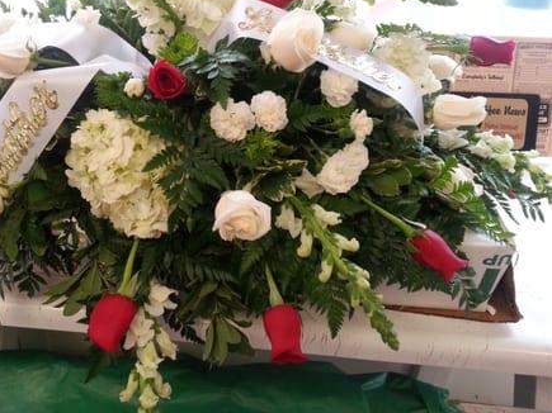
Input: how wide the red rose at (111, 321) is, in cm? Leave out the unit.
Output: 4.0
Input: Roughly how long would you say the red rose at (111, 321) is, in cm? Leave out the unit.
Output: 5.7
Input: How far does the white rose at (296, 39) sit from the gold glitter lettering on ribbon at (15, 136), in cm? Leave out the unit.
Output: 31.9
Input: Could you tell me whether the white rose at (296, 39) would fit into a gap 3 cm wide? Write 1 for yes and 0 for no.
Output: 0
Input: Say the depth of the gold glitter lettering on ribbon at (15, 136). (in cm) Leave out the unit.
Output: 104.4
